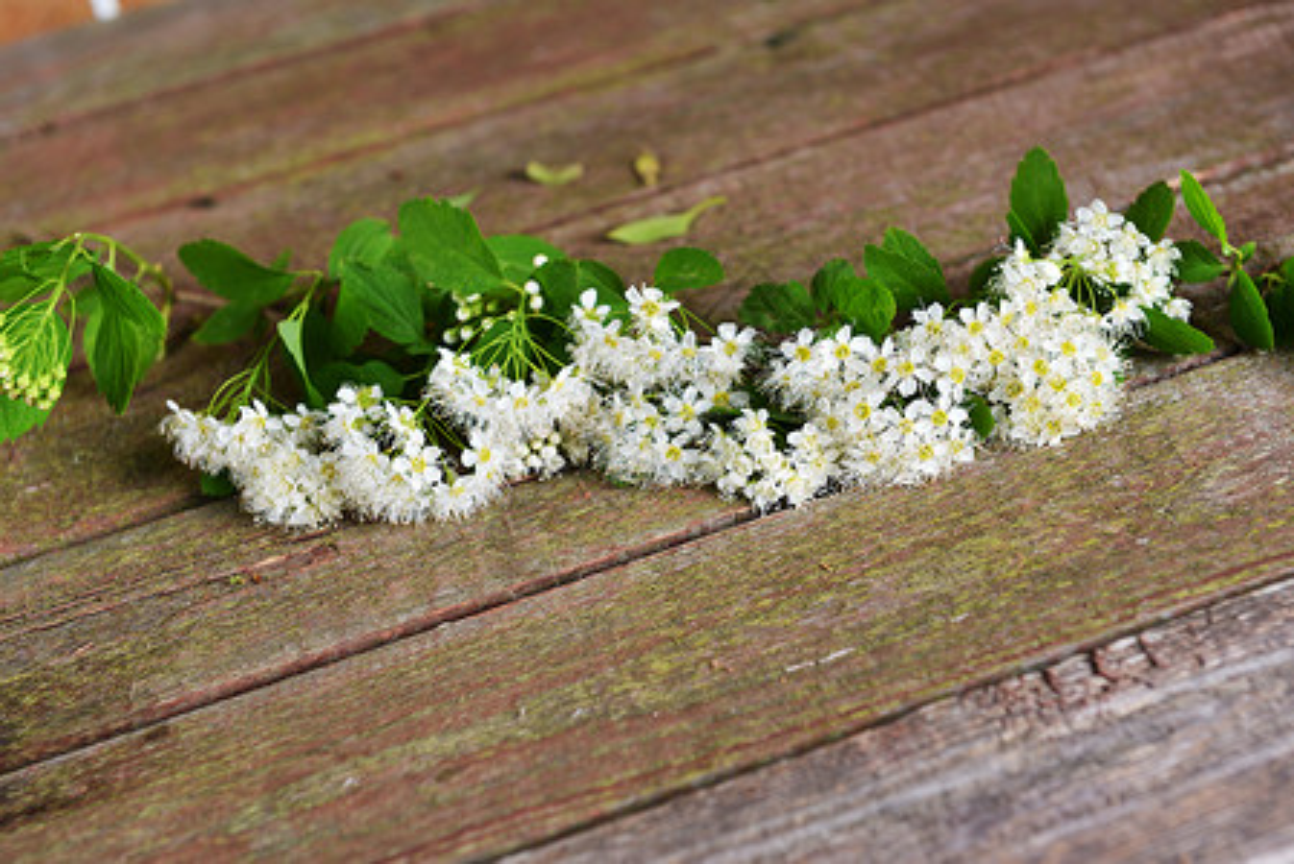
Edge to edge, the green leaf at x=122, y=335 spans 0.8 in.
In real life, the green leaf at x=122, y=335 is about 1.4 in long.
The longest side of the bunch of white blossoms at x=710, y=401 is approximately 12.0 in.
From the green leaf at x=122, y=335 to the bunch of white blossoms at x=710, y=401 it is 6.1 in.
